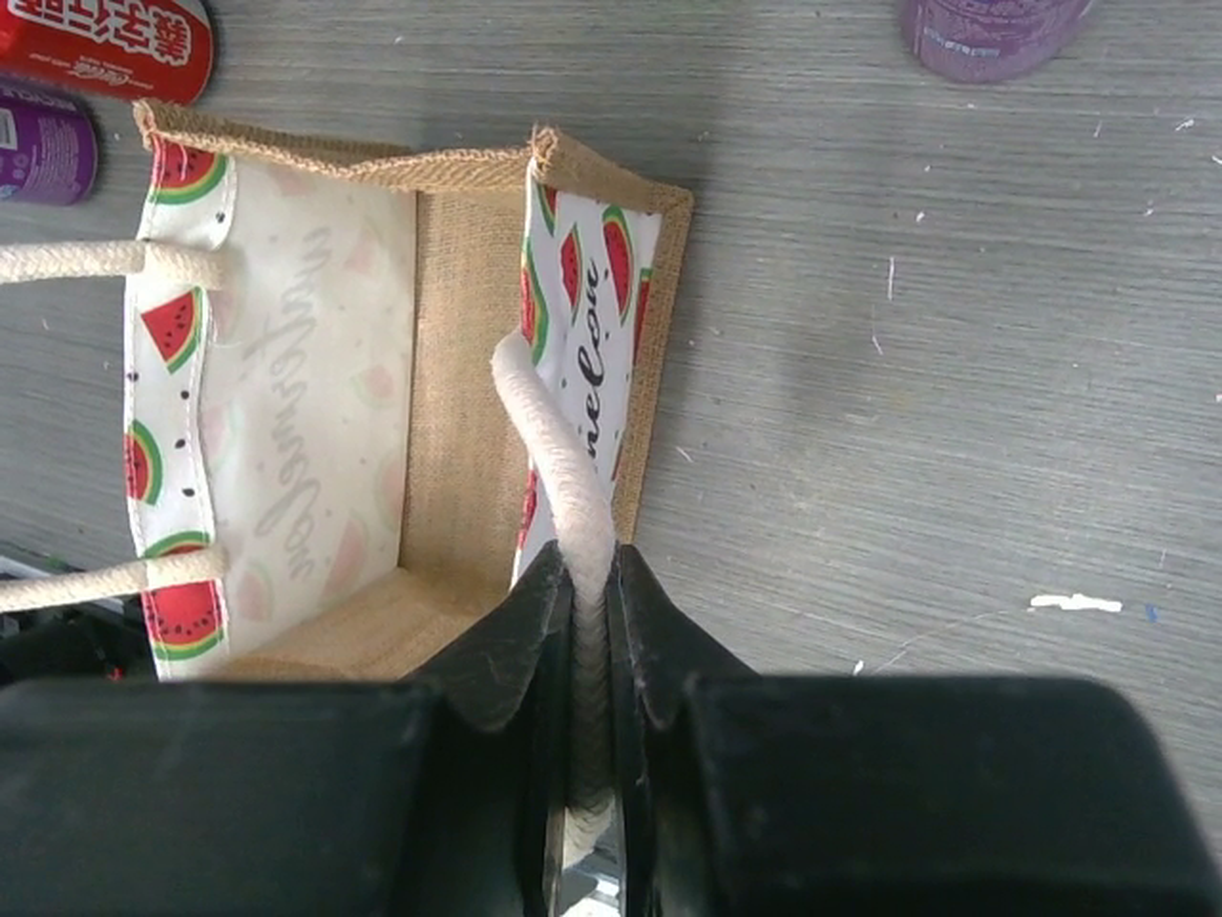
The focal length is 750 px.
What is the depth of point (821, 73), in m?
0.291
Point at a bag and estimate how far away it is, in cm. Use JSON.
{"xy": [329, 478], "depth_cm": 33.7}
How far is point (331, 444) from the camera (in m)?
0.334
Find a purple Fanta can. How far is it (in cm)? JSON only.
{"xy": [969, 39], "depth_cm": 22.3}
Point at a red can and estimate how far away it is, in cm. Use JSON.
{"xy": [128, 48], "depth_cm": 34.2}
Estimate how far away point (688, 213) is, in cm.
31.8
